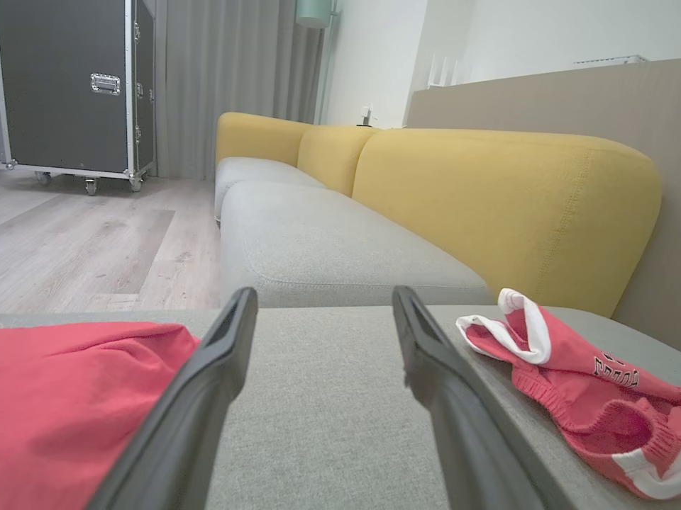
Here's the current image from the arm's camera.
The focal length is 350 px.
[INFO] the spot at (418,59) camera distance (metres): 1.8
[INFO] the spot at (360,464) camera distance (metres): 0.2
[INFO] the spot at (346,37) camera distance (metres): 2.8
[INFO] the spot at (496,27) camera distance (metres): 1.7
